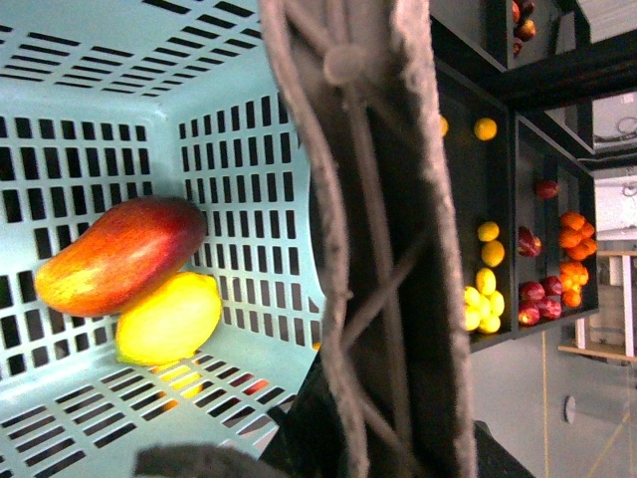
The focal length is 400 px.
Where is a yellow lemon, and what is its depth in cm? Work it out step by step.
Location: (169, 318)
Edges: (121, 361), (217, 289)
Size in pixels = √((217 - 121)² + (361 - 289)²) = 120 px
True size ≈ 8.9 cm
Distance = focal length · true size / size in pixels = 400 · 8.9 / 120 = 29.7 cm
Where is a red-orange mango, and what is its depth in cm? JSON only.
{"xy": [120, 254], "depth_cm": 25.1}
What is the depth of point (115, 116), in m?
0.301
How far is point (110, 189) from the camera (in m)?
0.301
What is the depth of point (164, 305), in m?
0.292
